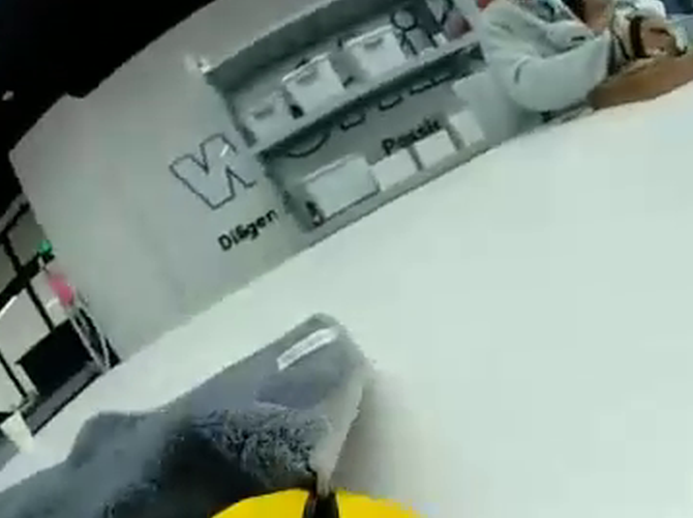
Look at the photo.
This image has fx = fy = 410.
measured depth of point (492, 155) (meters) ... 0.946
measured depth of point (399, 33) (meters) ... 2.577
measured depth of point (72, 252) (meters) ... 2.530
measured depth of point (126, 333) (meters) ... 2.656
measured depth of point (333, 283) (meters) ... 0.553
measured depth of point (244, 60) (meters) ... 2.134
